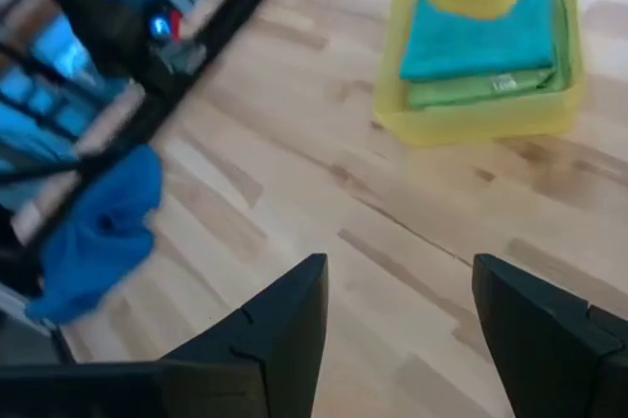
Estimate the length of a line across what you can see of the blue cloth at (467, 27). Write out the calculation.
Actual span ≈ 14.5 cm
Endpoints: (409, 34), (550, 19)
Span in the image = √((550 - 409)² + (34 - 19)²) = 142 px
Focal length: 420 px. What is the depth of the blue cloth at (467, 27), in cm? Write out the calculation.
Depth = focal length · actual span / span in the image = 420 · 14.5 / 142 = 42.9 cm
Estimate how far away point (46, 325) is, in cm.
56.6
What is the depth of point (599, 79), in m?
0.387
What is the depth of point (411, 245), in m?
0.398
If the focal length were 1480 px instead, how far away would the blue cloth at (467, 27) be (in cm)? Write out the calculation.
Depth = focal length · actual span / span in the image = 1480 · 14.5 / 142 = 151.1 cm
